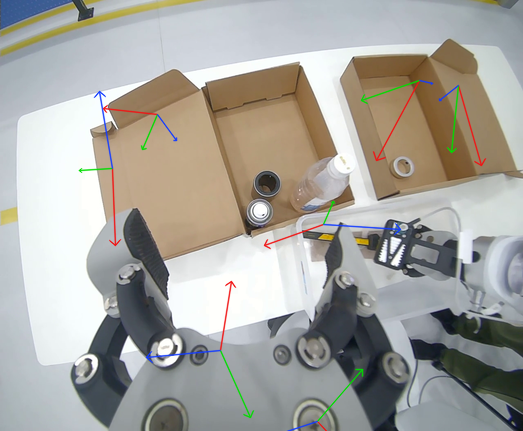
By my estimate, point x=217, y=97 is 41.5cm from the camera.
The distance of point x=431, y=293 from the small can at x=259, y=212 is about 36.3cm.
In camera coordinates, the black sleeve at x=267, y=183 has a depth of 38.0cm.
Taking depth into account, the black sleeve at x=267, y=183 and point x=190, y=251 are 19.2cm apart.
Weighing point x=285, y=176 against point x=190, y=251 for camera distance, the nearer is point x=190, y=251.
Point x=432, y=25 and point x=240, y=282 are 281.6cm apart.
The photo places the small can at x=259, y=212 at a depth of 32.0cm.
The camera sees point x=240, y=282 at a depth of 40.4cm.
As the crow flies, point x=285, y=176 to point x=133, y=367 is 137.6cm.
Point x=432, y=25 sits 154.1cm from the camera.
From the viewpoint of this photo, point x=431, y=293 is 34.6cm away.
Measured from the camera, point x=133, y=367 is 107.9cm away.
